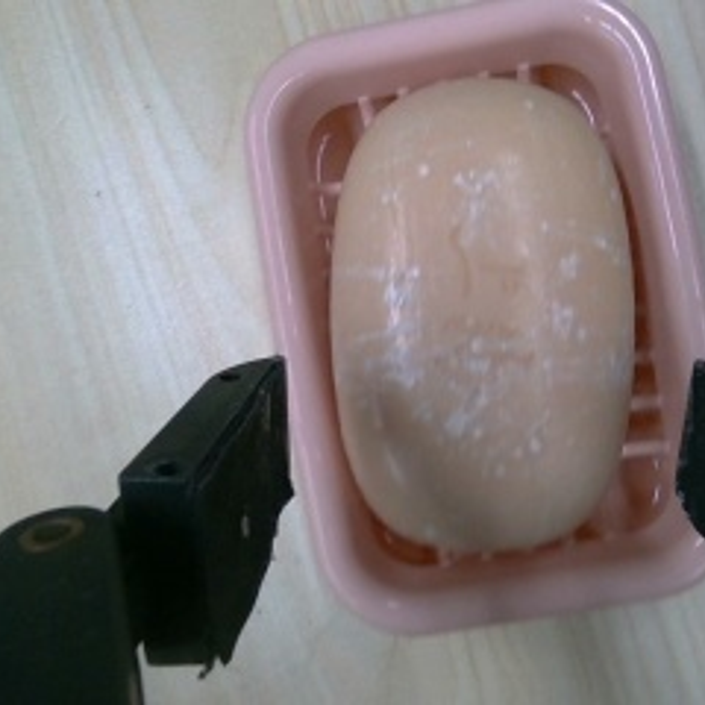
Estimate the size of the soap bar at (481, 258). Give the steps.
Physical span ≈ 8.8 cm
Edges: (481, 80), (481, 550)
Apparent span = 550 − 80 = 470 px
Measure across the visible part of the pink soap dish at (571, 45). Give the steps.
Physical span ≈ 8.1 cm
Edges: (280, 344), (701, 281)
Apparent span = √((701 − 280)² + (344 − 281)²) = 426 px
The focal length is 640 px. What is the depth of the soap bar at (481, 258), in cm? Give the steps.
Depth = focal length × physical span / apparent span = 640 × 8.8 / 470 = 12.0 cm
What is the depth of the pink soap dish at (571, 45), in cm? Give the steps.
Depth = focal length × physical span / apparent span = 640 × 8.1 / 426 = 12.2 cm
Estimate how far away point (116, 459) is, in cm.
16.3
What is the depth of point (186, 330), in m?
0.162
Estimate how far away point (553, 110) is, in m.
0.117
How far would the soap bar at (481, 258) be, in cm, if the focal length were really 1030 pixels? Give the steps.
Depth = focal length × physical span / apparent span = 1030 × 8.8 / 470 = 19.3 cm
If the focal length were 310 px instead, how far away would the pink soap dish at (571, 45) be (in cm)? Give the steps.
Depth = focal length × physical span / apparent span = 310 × 8.1 / 426 = 5.9 cm
